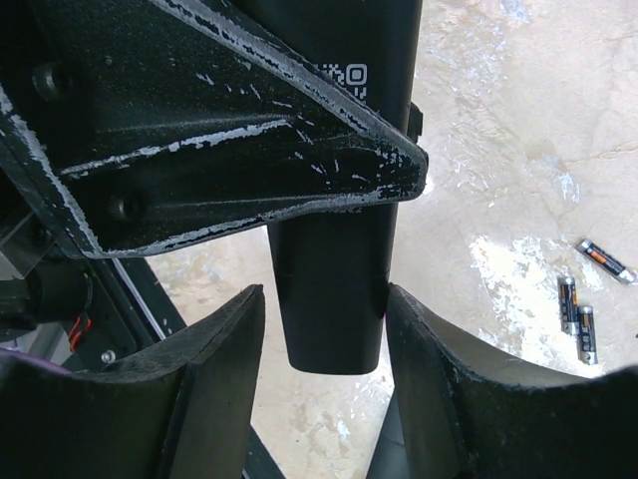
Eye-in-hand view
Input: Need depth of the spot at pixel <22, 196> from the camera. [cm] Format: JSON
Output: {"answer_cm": 8.4}
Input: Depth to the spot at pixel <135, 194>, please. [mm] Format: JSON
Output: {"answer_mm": 93}
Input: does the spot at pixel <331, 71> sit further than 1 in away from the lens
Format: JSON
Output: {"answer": true}
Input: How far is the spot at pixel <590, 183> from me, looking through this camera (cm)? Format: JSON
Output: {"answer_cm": 30.1}
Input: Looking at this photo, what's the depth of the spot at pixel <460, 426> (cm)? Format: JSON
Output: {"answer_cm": 6.4}
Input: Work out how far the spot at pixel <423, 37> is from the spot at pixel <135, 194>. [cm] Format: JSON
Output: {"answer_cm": 33.4}
